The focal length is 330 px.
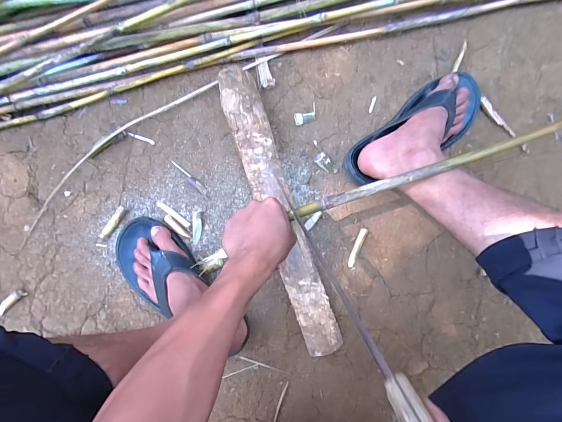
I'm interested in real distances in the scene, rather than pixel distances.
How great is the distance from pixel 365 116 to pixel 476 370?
440 millimetres

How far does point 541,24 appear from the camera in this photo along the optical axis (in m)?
0.64

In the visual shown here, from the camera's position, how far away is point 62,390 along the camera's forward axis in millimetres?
284

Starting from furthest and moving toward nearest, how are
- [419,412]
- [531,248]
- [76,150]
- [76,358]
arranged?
[76,150] > [531,248] > [76,358] > [419,412]

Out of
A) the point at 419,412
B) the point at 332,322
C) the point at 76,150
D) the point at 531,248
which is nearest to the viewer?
the point at 419,412

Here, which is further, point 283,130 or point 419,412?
point 283,130

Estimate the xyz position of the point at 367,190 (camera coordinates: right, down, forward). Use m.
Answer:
(0.118, -0.028, 0.451)

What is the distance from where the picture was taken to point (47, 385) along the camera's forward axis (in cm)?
27.8

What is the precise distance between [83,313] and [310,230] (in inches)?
16.51

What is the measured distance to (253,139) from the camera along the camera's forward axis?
1.804ft

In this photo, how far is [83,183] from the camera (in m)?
0.59

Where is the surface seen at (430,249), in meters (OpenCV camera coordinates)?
(0.271, 0.070, 0.597)

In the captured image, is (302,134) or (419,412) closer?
(419,412)

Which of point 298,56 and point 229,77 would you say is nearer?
point 229,77

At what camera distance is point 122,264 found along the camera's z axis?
567 millimetres

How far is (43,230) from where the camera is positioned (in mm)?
586

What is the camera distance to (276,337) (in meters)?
0.58

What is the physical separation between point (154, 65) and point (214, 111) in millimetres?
129

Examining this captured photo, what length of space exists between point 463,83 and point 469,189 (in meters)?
0.25

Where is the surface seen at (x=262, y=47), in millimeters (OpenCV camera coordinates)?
(-34, -299, 606)

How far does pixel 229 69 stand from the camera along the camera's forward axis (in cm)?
57.8

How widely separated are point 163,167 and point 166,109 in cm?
10.6

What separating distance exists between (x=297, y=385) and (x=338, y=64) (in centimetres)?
59.0
